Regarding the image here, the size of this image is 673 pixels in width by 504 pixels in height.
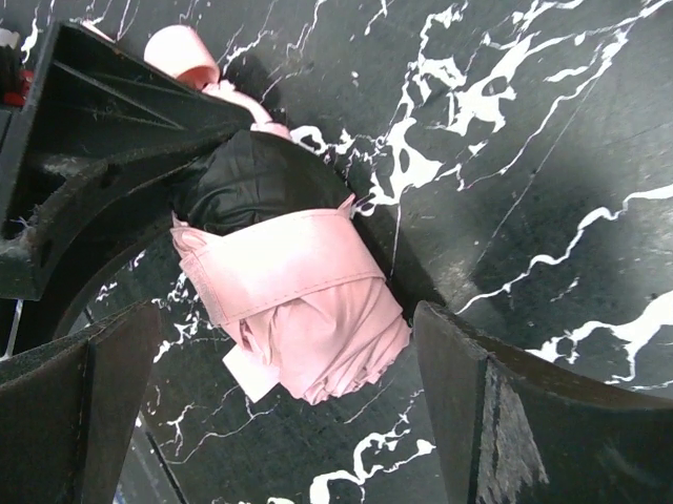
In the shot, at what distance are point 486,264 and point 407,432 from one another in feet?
0.281

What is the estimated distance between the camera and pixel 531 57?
16.5 cm

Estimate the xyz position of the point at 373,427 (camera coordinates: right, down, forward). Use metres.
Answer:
(0.017, 0.083, 0.216)

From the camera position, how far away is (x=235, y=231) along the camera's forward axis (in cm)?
16.5

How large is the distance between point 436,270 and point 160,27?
0.639ft

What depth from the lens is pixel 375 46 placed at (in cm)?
19.0

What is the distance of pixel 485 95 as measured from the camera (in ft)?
0.570

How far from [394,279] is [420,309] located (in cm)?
5.7

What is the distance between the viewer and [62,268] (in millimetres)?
159

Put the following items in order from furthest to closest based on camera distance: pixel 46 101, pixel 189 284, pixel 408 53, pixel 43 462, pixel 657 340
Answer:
pixel 189 284 > pixel 408 53 > pixel 657 340 > pixel 46 101 > pixel 43 462

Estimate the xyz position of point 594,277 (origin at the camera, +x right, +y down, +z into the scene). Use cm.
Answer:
(9.1, 0.9, 16.6)

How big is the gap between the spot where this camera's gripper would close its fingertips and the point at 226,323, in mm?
37

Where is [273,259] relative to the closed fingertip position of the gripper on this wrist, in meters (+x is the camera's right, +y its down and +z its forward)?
(-0.005, -0.016, 0.013)

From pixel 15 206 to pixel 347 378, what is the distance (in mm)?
120

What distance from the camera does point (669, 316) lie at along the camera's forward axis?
0.158 m

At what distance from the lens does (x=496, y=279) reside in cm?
18.1

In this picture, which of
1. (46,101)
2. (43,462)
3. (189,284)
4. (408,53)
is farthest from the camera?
(189,284)

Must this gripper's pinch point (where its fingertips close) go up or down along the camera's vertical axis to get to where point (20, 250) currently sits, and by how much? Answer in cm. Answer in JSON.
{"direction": "up", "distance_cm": 2.0}

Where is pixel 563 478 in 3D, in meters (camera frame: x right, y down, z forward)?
(0.033, 0.033, 0.068)

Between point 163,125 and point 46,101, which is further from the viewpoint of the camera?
point 163,125

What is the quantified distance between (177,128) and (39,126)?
1.94 inches

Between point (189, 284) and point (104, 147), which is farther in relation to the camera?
point (189, 284)

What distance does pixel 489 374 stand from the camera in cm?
9.1

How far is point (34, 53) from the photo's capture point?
0.295 m

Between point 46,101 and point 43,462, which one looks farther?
point 46,101

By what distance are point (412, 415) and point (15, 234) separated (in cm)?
16.9

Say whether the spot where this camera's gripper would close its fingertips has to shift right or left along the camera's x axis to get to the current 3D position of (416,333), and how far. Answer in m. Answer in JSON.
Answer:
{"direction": "right", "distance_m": 0.043}
